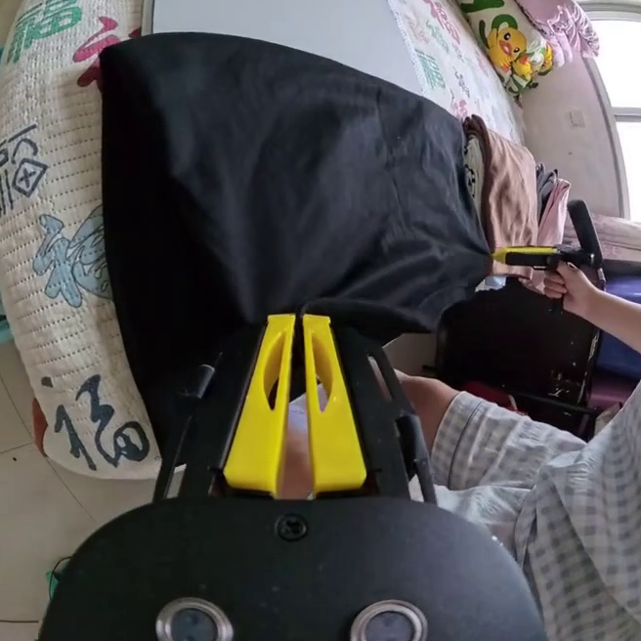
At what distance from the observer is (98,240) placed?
19.7 cm

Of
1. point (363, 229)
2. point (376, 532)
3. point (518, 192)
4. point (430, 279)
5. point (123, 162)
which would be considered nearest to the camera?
point (376, 532)

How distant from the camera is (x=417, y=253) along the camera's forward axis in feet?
1.508

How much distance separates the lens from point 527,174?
0.690 m

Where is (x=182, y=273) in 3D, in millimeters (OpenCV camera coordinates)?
(-130, -44, 235)

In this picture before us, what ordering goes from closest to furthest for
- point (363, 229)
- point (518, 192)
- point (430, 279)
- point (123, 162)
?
1. point (123, 162)
2. point (363, 229)
3. point (430, 279)
4. point (518, 192)

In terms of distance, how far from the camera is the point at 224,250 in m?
0.250

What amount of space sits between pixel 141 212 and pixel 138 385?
0.549 ft

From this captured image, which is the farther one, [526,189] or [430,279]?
[526,189]

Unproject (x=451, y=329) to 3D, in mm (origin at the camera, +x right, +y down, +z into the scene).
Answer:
(853, 63, 1676)

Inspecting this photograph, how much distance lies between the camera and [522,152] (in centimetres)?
69.5

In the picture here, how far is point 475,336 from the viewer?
60.95 inches

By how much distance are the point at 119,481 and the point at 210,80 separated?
475 millimetres

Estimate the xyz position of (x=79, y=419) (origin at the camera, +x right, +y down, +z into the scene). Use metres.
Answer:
(-0.246, 0.106, 0.204)

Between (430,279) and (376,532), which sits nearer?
(376,532)

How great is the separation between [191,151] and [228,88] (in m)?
0.091

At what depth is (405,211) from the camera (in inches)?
16.93

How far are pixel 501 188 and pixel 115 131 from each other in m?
0.872

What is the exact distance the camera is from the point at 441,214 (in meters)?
0.510

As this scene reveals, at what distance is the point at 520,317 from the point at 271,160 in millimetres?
1559

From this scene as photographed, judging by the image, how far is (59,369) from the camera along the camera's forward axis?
18.9cm

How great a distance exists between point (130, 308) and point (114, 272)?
0.037 m

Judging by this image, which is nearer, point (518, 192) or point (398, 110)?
point (398, 110)
